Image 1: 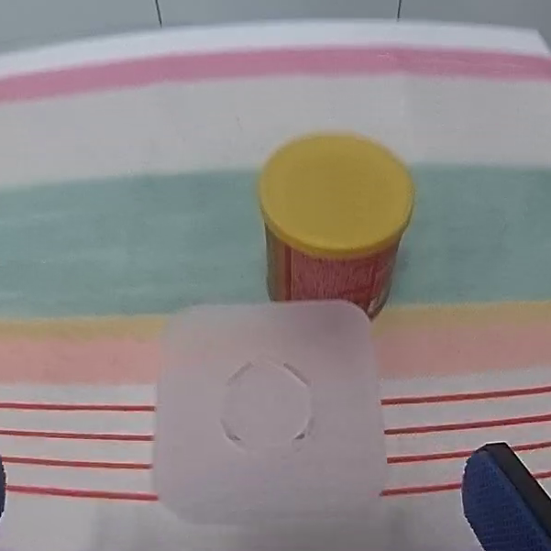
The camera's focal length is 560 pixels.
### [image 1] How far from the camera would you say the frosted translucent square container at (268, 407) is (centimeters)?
The frosted translucent square container at (268, 407) has a depth from the camera of 19.2 centimetres.

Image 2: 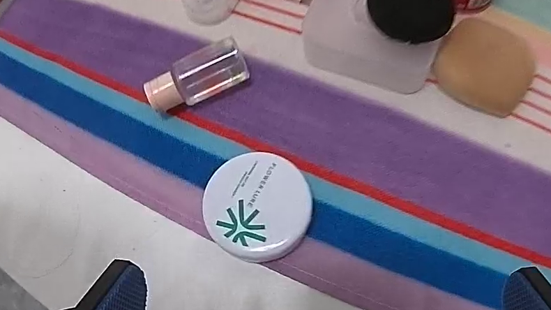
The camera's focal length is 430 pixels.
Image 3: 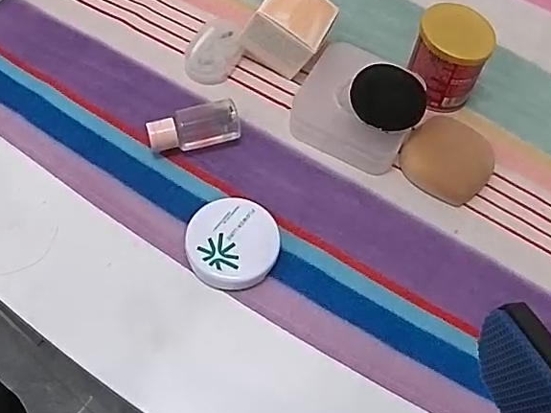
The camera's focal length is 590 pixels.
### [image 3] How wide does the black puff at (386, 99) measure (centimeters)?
Measured across, the black puff at (386, 99) comes to 5.3 centimetres.

